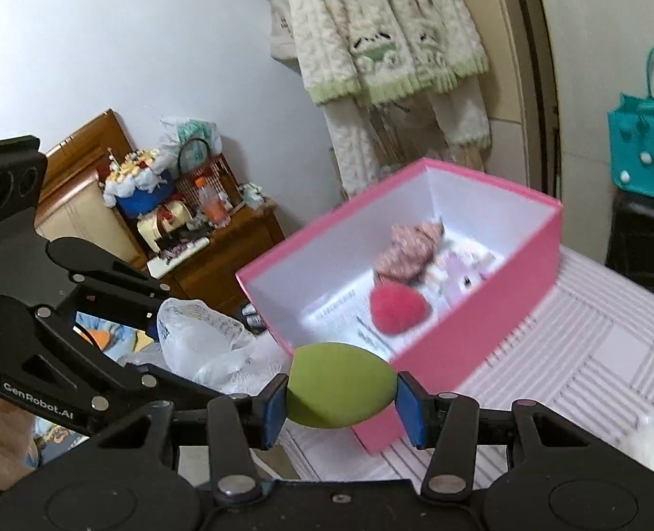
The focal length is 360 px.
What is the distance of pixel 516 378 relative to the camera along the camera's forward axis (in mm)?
282

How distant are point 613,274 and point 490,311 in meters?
0.212

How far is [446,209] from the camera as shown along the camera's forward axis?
0.452m

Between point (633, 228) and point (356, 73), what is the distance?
75.5 cm

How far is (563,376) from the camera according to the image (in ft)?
0.862

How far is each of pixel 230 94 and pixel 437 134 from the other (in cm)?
81.0

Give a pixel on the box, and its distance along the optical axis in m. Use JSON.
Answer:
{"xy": [467, 324], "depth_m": 0.257}

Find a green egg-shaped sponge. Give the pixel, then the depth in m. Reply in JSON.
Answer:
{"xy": [340, 386], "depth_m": 0.141}

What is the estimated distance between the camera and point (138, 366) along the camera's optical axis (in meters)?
0.132

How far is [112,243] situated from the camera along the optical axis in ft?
3.500

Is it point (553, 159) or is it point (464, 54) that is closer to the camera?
point (464, 54)

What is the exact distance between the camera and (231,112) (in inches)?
50.41

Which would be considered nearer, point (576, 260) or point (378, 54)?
point (576, 260)

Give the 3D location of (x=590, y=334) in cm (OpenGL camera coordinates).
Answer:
(26.4, -6.2, -28.2)

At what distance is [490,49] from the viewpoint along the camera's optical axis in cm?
89.2

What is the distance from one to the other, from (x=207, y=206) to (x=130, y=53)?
27.06 inches

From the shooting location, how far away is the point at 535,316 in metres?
0.325

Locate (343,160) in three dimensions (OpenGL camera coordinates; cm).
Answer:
(4.6, 30.0, -99.0)

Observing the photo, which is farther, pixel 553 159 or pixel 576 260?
pixel 553 159
